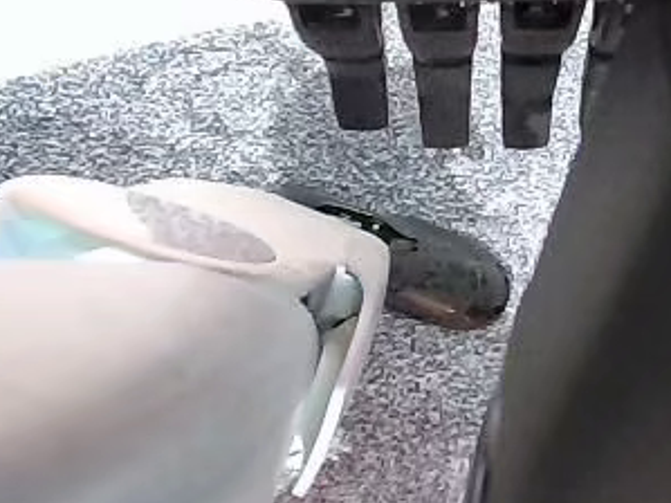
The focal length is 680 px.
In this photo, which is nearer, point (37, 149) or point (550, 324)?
point (550, 324)

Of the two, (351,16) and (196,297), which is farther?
(196,297)

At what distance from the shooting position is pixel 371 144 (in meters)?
0.488

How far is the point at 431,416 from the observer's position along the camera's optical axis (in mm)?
499

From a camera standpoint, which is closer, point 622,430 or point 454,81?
point 622,430

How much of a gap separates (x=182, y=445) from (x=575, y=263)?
0.100m

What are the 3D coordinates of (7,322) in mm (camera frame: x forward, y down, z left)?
(130, 11, 54)

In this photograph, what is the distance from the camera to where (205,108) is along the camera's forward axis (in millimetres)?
490

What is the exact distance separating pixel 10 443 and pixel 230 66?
0.409 metres

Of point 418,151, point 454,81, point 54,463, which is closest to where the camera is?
point 54,463

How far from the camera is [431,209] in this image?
1.610ft

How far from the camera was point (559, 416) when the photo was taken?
0.234 ft

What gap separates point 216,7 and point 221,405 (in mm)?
388

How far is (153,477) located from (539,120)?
12.8 cm

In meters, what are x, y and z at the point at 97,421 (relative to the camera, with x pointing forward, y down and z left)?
(0.127, 0.027, 0.038)

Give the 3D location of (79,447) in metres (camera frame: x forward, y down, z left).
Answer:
(0.121, 0.030, 0.039)

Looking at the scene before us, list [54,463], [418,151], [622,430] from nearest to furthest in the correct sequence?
[622,430], [54,463], [418,151]

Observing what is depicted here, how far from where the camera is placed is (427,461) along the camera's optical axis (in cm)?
50.0

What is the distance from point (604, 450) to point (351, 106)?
0.386 feet

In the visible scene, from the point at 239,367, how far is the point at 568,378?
0.383 feet

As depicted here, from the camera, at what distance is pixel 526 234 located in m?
0.490

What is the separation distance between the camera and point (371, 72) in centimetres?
15.8

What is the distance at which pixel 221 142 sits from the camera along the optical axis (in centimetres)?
49.1
